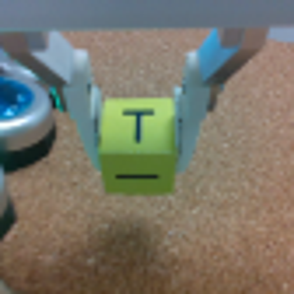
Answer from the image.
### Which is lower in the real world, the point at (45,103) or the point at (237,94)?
the point at (237,94)

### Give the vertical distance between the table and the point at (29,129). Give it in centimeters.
approximately 3.4cm

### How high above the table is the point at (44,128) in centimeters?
approximately 2.8cm

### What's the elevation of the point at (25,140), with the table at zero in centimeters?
approximately 2.7cm

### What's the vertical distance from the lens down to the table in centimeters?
approximately 19.7cm

